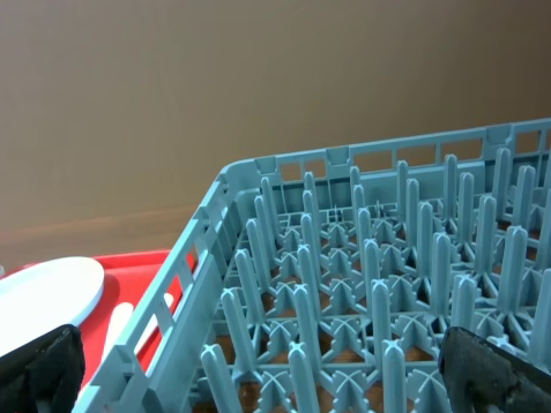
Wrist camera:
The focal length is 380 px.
the red tray @ 116,306 forward distance from tips along the approach axis: 269 mm
end effector lateral offset to the red tray @ 116,306: left: 169 mm
